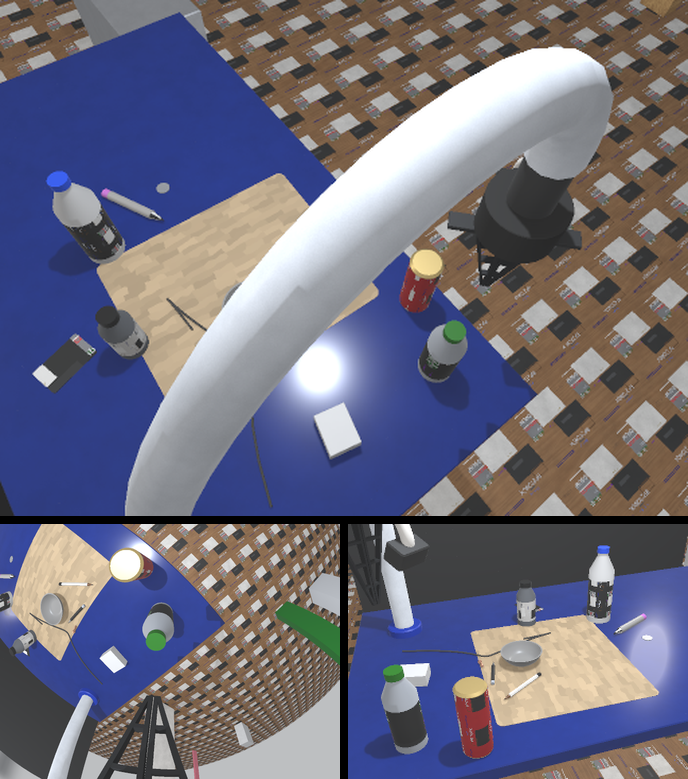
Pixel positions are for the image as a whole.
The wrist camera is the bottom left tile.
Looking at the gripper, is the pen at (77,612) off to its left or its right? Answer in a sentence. Horizontally, the pen at (77,612) is offset from the gripper to the left.
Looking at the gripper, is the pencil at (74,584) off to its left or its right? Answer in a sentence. Horizontally, the pencil at (74,584) is offset from the gripper to the left.
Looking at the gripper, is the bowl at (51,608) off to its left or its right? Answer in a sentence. Horizontally, the bowl at (51,608) is offset from the gripper to the left.
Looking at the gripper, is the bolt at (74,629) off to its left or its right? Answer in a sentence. Horizontally, the bolt at (74,629) is offset from the gripper to the left.
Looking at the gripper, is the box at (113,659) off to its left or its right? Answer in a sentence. Horizontally, the box at (113,659) is offset from the gripper to the left.
